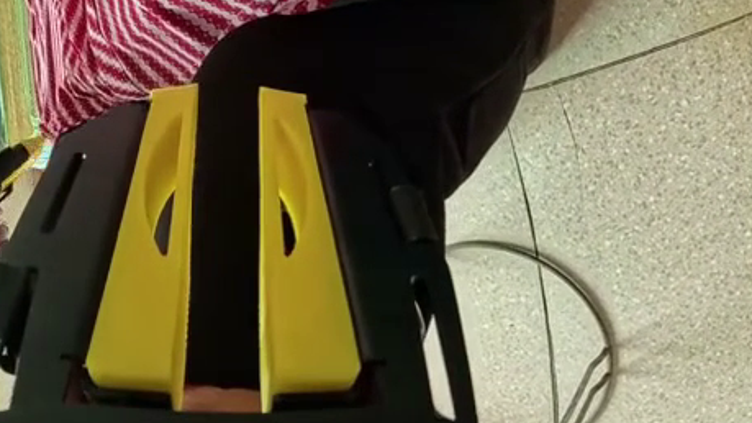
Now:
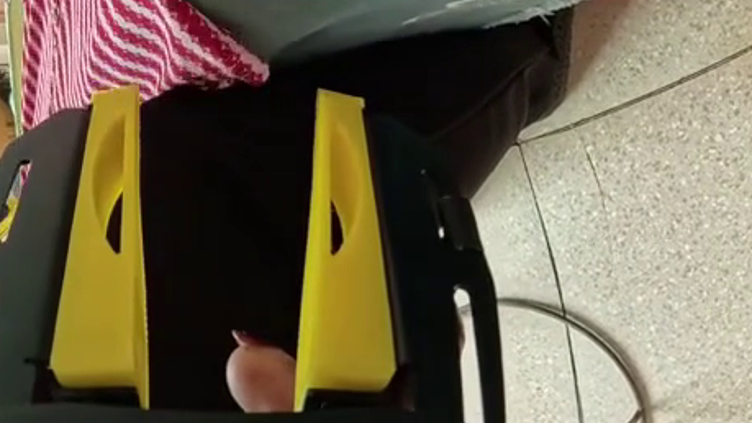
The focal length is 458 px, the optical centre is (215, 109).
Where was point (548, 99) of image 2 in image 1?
[533, 57]
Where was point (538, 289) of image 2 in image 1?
[513, 232]
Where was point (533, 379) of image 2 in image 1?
[506, 316]
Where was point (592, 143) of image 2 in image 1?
[568, 100]
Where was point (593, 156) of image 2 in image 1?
[569, 112]
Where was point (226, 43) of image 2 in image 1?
moved
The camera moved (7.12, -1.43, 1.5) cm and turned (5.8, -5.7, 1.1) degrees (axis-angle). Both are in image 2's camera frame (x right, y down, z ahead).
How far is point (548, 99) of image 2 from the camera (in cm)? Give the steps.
Match in image 1: (533, 57)
Lens distortion: too large to triangulate
Estimated depth: about 47.3 cm
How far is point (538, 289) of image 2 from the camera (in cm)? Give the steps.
Match in image 1: (513, 232)
Lens distortion: too large to triangulate
Estimated depth: about 54.6 cm
